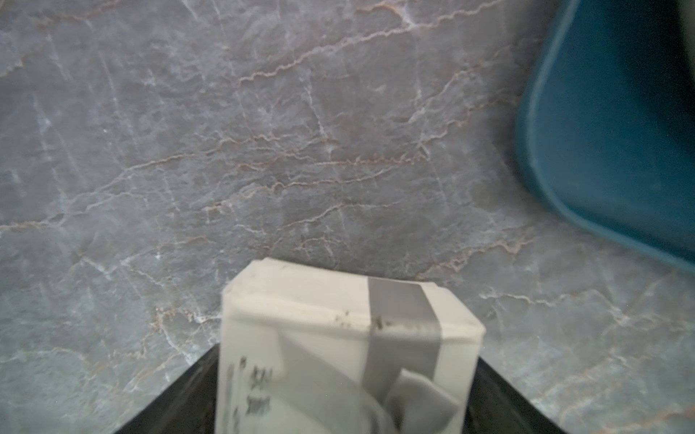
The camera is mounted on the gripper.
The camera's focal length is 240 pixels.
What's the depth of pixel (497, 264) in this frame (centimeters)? 10.1 centimeters
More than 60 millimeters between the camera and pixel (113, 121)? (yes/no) Yes
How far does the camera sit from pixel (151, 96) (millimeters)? 100 millimeters
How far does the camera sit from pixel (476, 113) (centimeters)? 9.6 centimeters
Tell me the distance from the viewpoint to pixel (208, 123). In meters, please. 0.100 meters
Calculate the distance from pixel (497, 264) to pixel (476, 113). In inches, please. 2.3 inches
